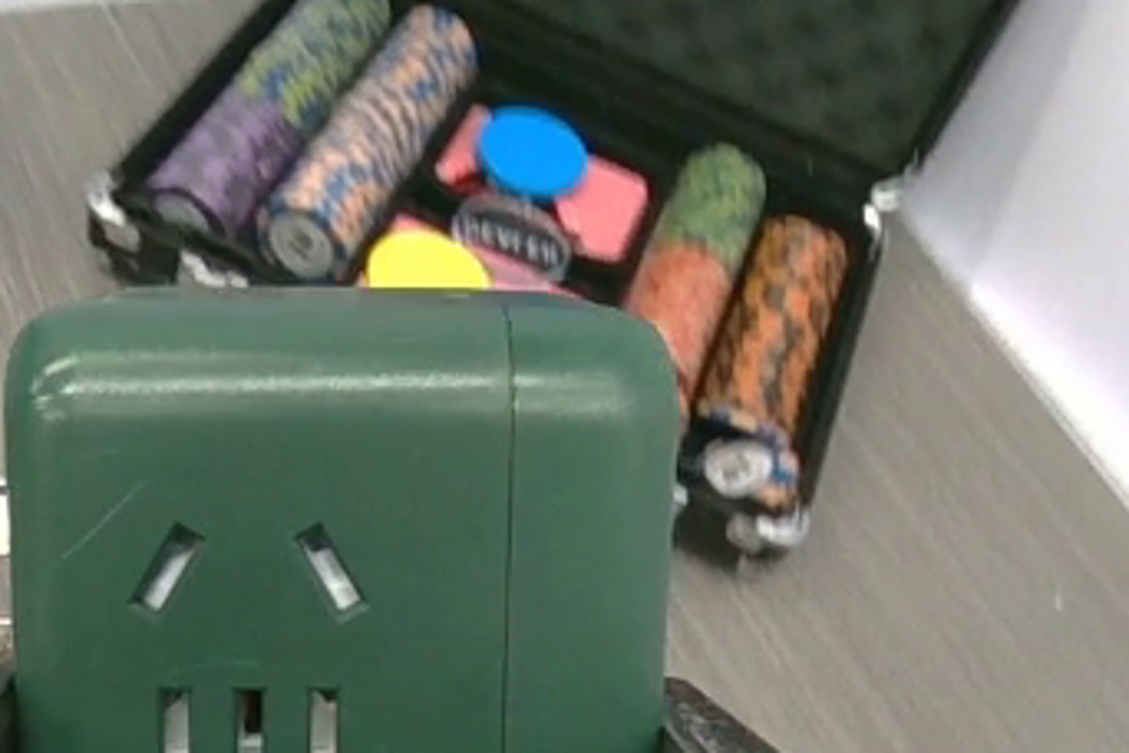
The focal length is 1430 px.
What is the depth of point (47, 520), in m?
0.119
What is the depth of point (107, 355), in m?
0.118
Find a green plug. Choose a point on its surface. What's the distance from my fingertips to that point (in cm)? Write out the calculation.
Where the fingertips would meet: pixel (341, 698), depth ≈ 14.9 cm
Green plug: pixel (338, 480), depth ≈ 11.8 cm
Ahead = object depth − fingertip depth = 11.8 − 14.9 = -3.1 cm
Right of the fingertips ≈ 0.0 cm
Down from the fingertips ≈ -2.1 cm
Straight-line distance = √(ahead² + right² + down²) = √((-3.1)² + 0.0² + (-2.1)²) = 3.7 cm
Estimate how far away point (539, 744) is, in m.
0.122
